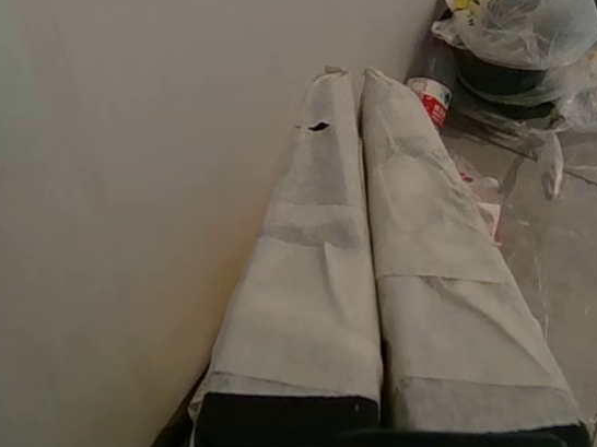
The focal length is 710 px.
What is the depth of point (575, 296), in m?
0.844
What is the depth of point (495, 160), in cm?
99.3
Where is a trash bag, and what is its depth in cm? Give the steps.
Position in the image: (528, 24)
Endpoints: (442, 38), (594, 1)
Span in the image = √((594 − 442)² + (38 − 1)²) = 156 px
Actual span ≈ 20.3 cm
Distance = focal length × actual span ÷ span in the image = 710 × 20.3 ÷ 156 = 92.4 cm
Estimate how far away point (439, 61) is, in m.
0.976
